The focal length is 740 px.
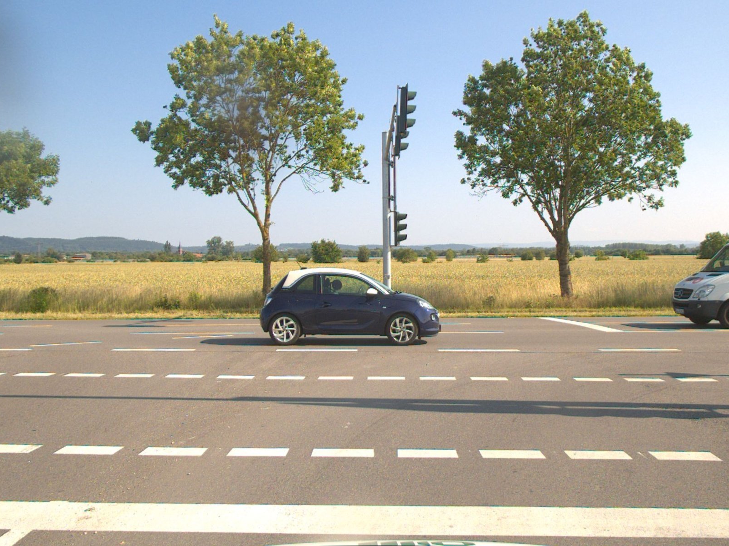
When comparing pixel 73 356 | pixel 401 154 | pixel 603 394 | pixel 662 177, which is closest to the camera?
pixel 603 394

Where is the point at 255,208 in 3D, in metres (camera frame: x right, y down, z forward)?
(-4.97, -2.82, 33.71)

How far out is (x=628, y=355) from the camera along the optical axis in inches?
499

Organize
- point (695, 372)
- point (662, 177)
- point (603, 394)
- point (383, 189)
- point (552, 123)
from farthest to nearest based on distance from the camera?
point (552, 123), point (662, 177), point (383, 189), point (695, 372), point (603, 394)

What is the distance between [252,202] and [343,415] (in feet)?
88.3

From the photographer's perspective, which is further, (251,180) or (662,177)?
(251,180)

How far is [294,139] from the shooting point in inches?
1456

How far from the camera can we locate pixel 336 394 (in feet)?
28.7

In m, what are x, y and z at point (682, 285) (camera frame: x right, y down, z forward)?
(8.51, 0.33, 19.55)

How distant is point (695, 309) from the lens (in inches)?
745

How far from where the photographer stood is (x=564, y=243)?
34010mm

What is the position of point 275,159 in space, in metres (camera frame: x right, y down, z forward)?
(-4.09, -4.95, 33.78)

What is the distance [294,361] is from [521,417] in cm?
514

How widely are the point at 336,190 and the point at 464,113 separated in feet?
23.0

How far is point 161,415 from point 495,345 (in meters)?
8.26

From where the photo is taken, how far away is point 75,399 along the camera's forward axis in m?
8.44

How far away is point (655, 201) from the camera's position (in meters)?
34.0

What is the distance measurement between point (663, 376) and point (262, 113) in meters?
26.8

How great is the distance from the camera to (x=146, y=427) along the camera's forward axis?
693 cm

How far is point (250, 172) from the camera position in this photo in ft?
123

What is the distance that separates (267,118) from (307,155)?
2385 mm

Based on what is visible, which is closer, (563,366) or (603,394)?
(603,394)

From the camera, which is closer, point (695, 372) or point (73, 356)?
point (695, 372)
